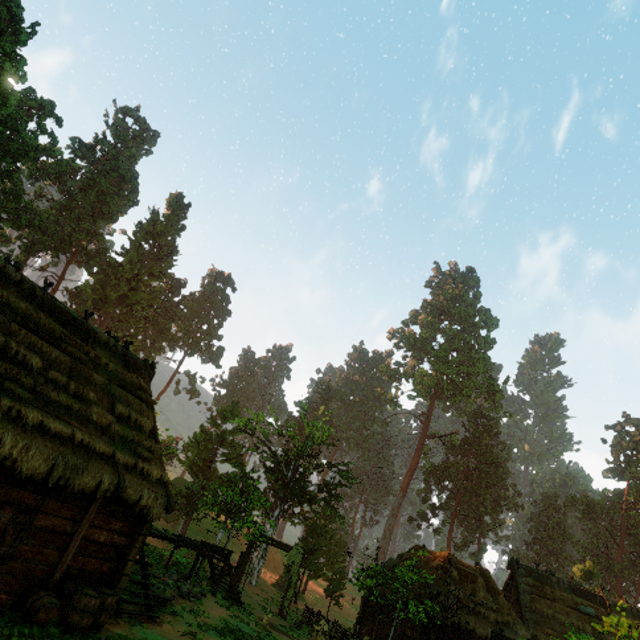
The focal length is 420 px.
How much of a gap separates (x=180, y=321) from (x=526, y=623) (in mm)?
54195

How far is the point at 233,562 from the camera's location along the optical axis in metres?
35.3

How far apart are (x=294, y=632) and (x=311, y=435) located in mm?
14925

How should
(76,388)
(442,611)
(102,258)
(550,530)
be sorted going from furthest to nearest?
(550,530) → (102,258) → (442,611) → (76,388)

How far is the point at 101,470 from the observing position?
34.4ft

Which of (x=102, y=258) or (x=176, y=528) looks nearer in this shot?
(x=176, y=528)

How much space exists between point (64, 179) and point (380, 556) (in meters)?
63.1

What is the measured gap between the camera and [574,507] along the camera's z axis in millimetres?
62827

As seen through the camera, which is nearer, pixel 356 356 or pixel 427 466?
pixel 427 466

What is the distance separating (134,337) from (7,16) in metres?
29.7

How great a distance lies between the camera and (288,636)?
18.6 metres

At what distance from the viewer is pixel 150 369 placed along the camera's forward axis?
1655cm

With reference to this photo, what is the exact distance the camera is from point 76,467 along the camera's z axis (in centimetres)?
979

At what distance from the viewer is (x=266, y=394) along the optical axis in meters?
69.8

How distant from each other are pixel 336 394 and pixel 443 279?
27.5m

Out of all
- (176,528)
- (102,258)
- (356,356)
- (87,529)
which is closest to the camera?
(87,529)

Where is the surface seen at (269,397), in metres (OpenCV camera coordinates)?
(-8.62, 12.98, 68.37)

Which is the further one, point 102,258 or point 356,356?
point 356,356

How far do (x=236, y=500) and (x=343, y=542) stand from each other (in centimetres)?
2894

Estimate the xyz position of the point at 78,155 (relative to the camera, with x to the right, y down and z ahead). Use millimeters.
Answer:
(-33338, -22397, 57142)

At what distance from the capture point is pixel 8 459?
8472mm

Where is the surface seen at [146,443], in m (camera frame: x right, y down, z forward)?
(-5.70, 4.06, 13.04)

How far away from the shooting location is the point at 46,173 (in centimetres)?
4811
